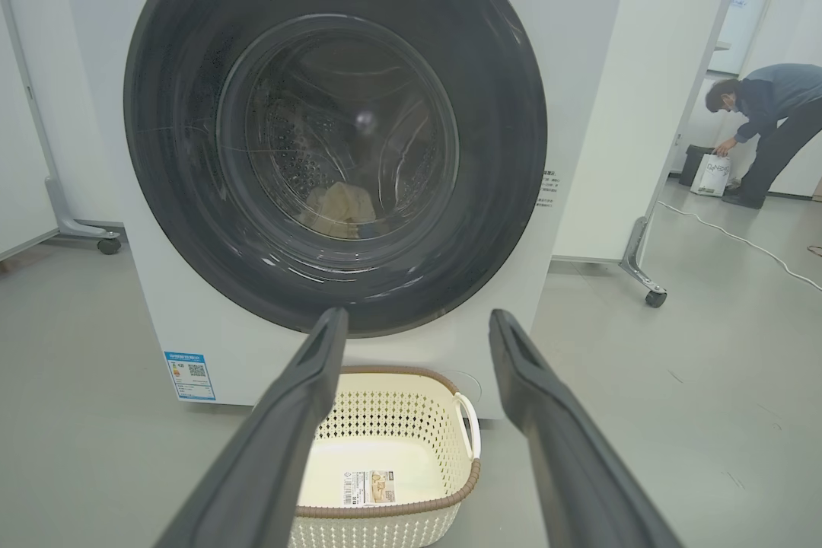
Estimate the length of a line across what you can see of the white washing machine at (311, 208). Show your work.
Actual size ≈ 54.4 cm
Endpoints: (122, 208), (562, 208)
Size in the image = 562 − 122 = 440 px
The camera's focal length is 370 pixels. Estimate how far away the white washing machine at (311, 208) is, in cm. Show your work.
Depth = focal length × actual size / size in the image = 370 × 54.4 / 440 = 45.7 cm
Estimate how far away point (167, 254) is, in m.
0.483
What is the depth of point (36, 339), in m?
0.759
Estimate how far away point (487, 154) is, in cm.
41.2
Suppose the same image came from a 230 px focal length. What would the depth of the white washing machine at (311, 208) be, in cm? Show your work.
Depth = focal length × actual size / size in the image = 230 × 54.4 / 440 = 28.4 cm
